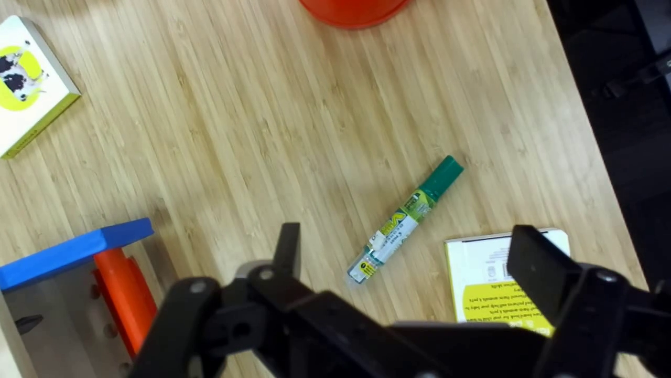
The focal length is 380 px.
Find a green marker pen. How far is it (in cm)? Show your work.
Location: (402, 221)
Opposite edges: (351, 279), (456, 161)
Size in pixels = sqrt((456 - 351)^2 + (279 - 161)^2) = 158 px
Real size ≈ 12.7 cm
Distance = focal length * real size / size in pixels = 380 * 12.7 / 158 = 30.5 cm
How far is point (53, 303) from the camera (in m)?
0.32
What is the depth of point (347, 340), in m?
0.08
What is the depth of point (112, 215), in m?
0.36
